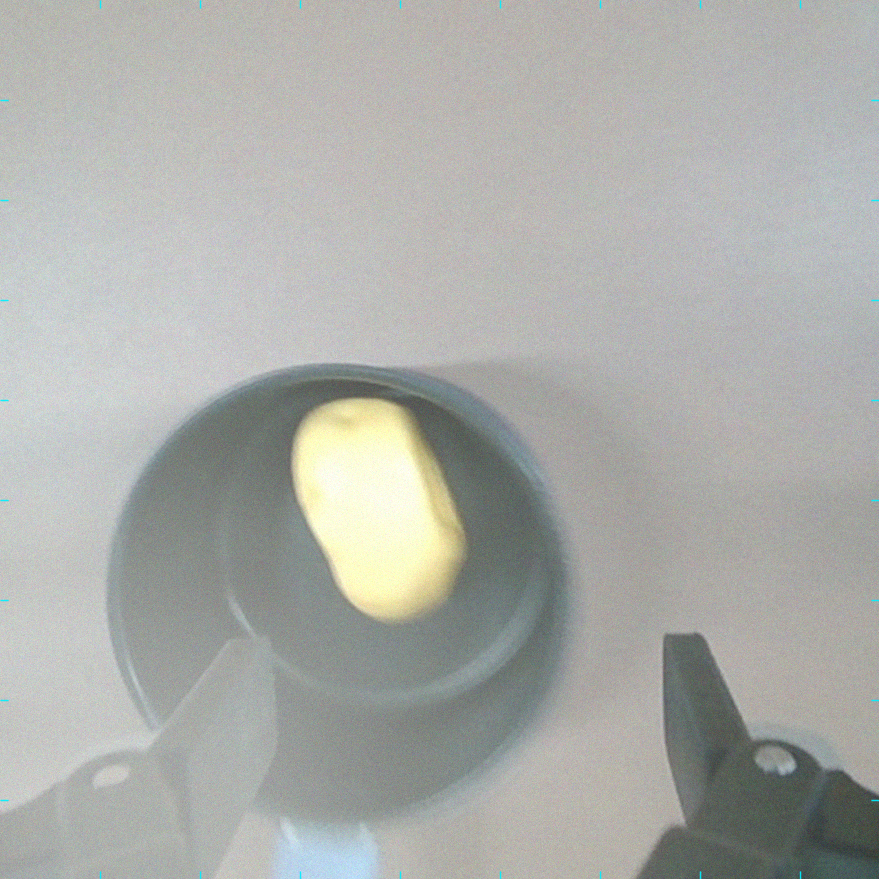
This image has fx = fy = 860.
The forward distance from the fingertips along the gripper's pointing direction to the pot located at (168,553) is 17cm.
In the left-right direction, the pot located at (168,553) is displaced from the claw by 13cm left.
